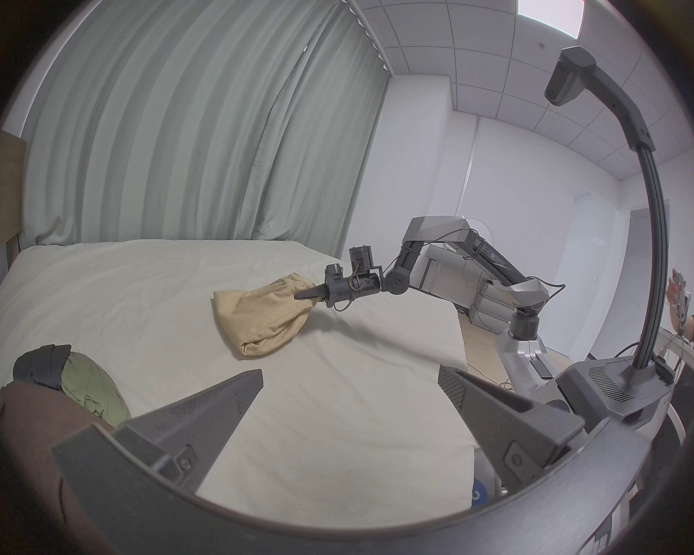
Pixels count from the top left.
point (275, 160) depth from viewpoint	1.22 metres
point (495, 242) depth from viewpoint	2.15 metres
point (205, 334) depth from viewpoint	0.33 metres
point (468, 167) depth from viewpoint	2.12 metres
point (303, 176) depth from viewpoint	1.46 metres
